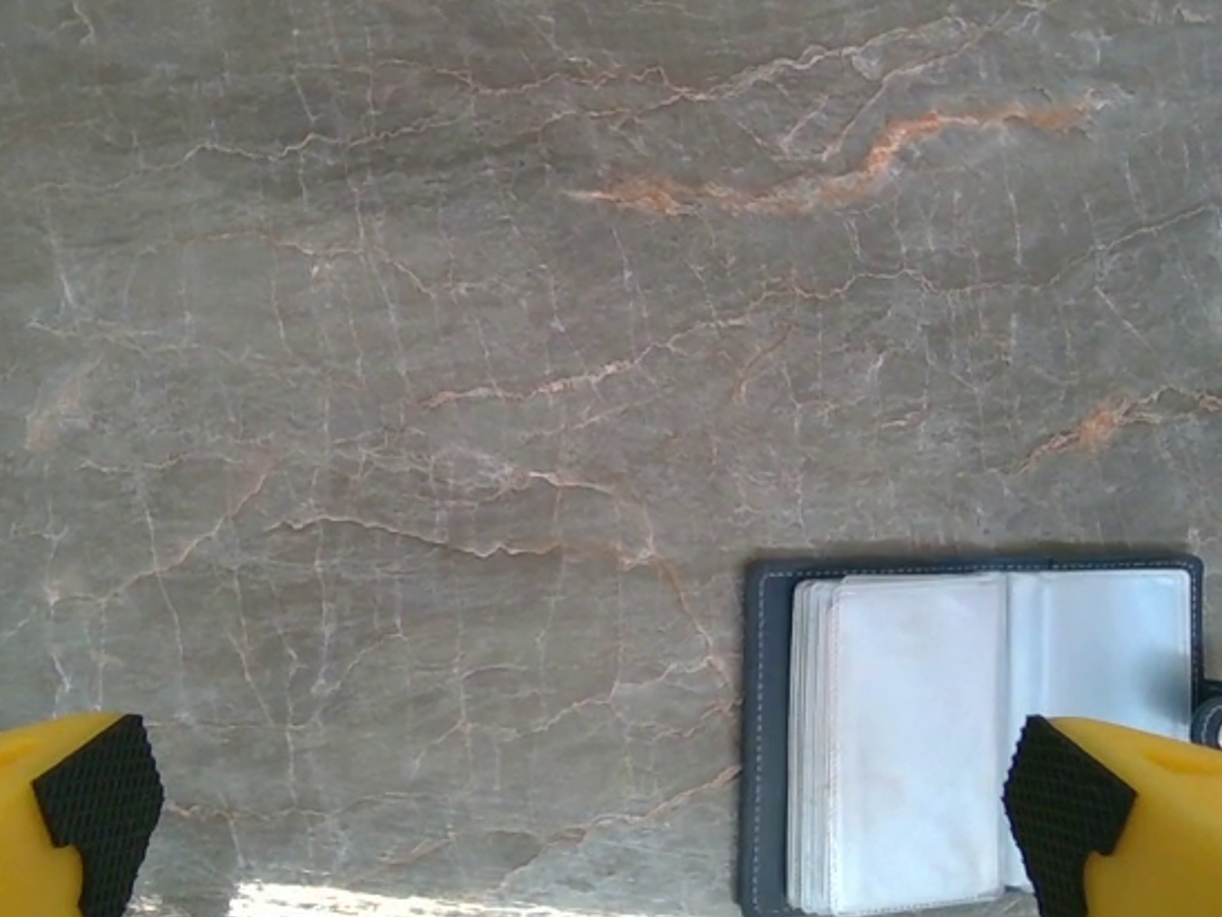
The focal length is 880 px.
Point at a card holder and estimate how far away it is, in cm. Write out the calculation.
Location: (949, 648)
Edges: (994, 559), (998, 893)
Size in pixels = √((998 - 994)² + (893 - 559)²) = 334 px
Physical size ≈ 10.0 cm
Distance from the camera = focal length · physical size / size in pixels = 880 · 10.0 / 334 = 26.3 cm
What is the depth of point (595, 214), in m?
0.246
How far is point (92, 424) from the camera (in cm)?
21.8
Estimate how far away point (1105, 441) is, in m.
0.281
